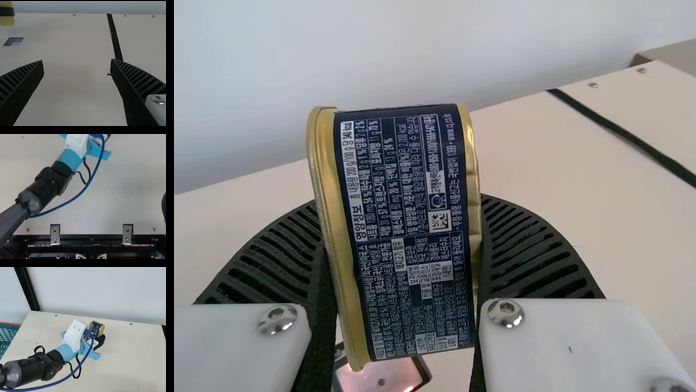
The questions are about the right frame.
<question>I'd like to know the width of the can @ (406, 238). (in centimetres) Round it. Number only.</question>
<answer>5</answer>
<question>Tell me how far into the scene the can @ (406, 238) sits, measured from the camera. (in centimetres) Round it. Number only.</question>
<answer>10</answer>
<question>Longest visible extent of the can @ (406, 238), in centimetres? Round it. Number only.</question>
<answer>8</answer>
